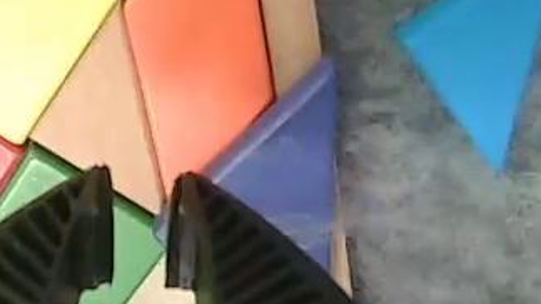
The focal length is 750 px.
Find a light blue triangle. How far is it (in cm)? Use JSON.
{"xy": [471, 42], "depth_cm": 14.4}
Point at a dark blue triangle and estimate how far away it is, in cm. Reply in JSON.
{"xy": [279, 166], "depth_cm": 15.3}
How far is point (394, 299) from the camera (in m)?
0.170
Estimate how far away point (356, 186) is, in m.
0.162
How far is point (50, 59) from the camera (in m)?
0.152
